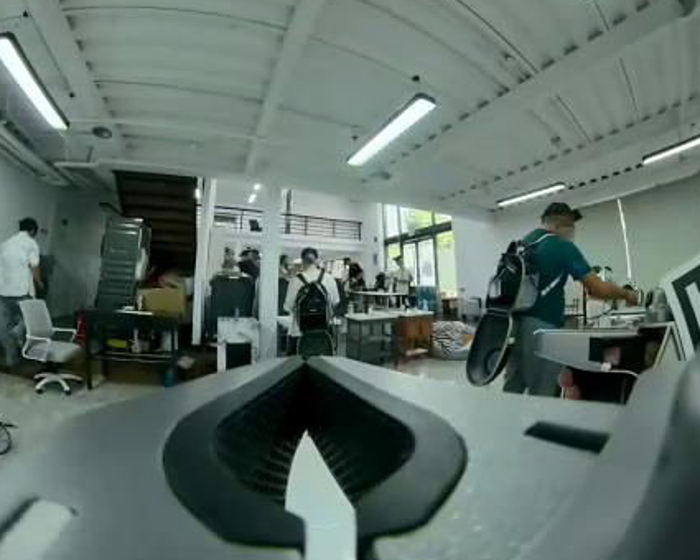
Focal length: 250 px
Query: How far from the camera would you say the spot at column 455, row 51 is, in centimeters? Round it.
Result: 133 centimeters
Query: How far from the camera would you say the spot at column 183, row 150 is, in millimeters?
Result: 2373 millimeters
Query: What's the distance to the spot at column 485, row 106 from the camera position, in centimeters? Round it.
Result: 194 centimeters
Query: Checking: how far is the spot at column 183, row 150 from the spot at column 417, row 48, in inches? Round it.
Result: 110 inches
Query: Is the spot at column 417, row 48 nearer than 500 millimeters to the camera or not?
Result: No
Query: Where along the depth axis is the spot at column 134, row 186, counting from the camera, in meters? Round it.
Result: 2.59 meters
